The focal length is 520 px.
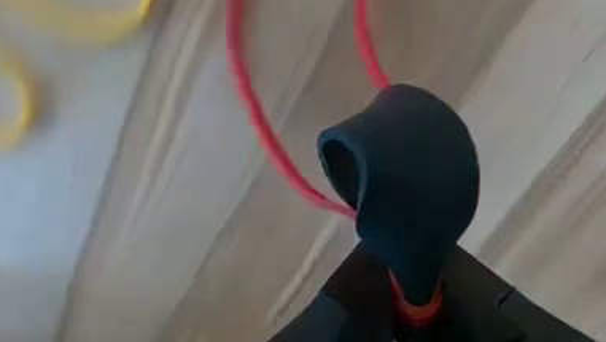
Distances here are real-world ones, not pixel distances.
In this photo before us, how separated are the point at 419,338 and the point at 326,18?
0.07m

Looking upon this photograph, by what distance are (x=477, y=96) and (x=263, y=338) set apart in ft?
0.32

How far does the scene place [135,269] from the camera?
0.14 meters

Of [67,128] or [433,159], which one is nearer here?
[433,159]

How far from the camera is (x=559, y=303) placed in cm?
16.3

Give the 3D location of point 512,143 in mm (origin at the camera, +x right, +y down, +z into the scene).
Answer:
(53, -7, 126)

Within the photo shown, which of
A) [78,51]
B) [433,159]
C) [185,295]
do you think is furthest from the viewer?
[185,295]

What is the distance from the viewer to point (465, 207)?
7.5 centimetres

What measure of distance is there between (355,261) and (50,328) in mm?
110

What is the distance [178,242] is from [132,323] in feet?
0.11

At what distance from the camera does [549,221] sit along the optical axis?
0.14 m

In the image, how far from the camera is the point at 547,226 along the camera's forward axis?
143mm

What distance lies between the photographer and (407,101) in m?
0.08

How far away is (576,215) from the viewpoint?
0.14m

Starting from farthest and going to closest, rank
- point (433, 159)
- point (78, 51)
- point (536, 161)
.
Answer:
point (536, 161) → point (78, 51) → point (433, 159)

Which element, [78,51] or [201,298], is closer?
[78,51]

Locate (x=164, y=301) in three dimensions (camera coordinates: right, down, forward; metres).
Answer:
(-0.039, 0.037, 0.152)

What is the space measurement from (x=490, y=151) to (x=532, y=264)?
0.05m

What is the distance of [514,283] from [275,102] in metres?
0.10

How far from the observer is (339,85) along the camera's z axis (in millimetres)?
115

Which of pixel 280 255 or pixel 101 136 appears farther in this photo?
pixel 280 255

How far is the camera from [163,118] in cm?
11.8

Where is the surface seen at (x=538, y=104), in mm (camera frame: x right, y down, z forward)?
(57, -16, 120)
